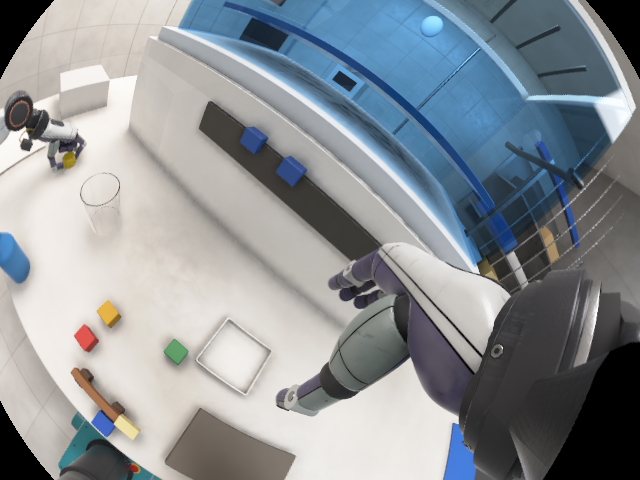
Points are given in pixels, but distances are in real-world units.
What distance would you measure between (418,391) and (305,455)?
0.405 metres

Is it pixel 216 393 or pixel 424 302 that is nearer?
pixel 424 302

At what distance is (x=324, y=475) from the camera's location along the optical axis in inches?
9.14

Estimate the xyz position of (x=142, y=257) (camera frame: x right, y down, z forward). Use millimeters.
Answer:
(-322, 32, 298)

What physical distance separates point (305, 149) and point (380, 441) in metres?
0.622

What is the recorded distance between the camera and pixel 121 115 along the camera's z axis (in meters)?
0.393

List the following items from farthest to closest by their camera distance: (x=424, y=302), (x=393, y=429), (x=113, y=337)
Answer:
(x=393, y=429) > (x=113, y=337) > (x=424, y=302)

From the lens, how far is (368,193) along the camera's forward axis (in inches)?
11.59

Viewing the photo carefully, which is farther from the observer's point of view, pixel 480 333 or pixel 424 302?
pixel 424 302

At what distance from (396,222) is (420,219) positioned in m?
0.038

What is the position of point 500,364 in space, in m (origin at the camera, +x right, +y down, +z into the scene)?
(0.040, 0.028, 0.030)

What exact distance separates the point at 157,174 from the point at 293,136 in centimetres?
37.3

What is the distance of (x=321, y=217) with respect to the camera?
33.4 centimetres

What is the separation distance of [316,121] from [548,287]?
30.6 cm

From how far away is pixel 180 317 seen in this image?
29.2 centimetres

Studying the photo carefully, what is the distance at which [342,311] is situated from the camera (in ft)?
1.480

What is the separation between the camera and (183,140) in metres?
0.355

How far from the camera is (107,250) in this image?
0.253 metres

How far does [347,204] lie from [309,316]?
0.266 metres

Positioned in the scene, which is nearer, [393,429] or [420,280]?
[420,280]

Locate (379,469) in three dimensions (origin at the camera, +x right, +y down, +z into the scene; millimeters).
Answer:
(137, 527, 278)

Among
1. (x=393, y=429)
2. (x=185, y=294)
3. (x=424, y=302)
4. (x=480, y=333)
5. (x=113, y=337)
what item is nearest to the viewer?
(x=480, y=333)

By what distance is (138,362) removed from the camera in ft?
0.674
